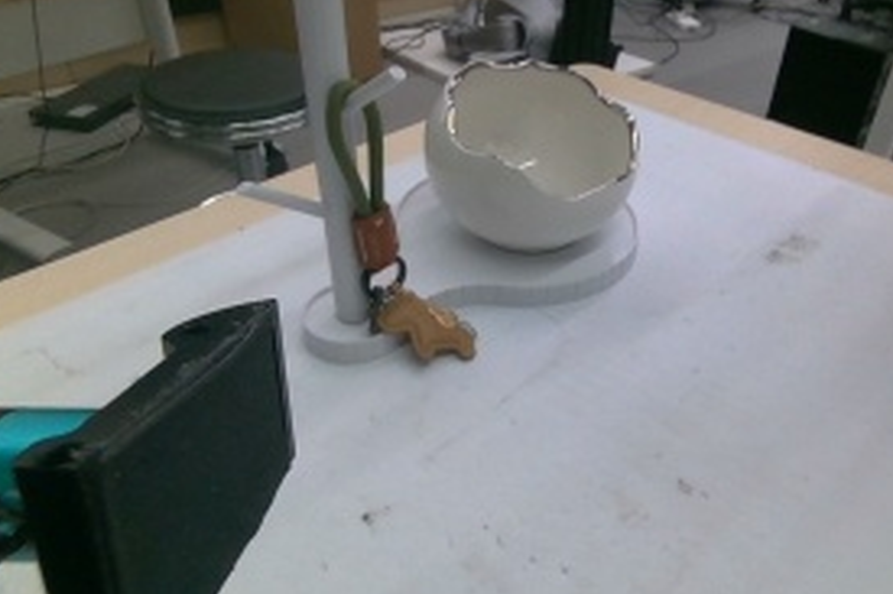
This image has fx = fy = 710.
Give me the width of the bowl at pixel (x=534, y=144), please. 132 millimetres.
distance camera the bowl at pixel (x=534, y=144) 488 millimetres.
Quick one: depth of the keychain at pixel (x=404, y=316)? 388 millimetres.
